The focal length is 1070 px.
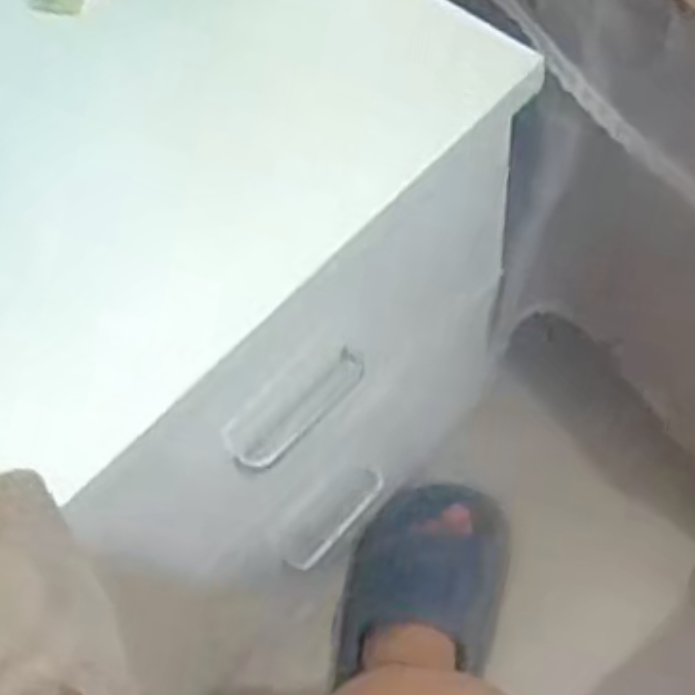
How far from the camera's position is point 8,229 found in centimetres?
68.2

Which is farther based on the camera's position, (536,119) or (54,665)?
(536,119)

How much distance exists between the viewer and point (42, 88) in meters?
0.684

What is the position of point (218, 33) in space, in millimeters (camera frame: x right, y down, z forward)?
(-85, -207, 709)

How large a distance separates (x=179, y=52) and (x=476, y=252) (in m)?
0.242

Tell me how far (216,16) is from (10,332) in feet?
0.800

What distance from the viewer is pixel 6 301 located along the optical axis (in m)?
0.684

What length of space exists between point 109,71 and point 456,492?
17.85 inches

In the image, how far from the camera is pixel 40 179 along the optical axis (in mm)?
692

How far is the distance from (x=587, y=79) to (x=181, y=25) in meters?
0.267

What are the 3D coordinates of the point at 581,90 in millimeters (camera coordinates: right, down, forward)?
(155, -170, 701)

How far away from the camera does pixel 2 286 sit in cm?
68.3

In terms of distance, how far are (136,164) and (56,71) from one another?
3.01 inches

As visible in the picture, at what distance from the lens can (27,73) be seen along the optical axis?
2.221 ft

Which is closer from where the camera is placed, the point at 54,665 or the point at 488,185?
the point at 54,665

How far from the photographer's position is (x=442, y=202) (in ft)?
2.139

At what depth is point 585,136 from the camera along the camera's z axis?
0.722m

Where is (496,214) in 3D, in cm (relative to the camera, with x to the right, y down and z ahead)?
(10.3, -9.3, 73.9)

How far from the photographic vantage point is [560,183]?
2.484ft

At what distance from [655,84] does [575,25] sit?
6.4cm
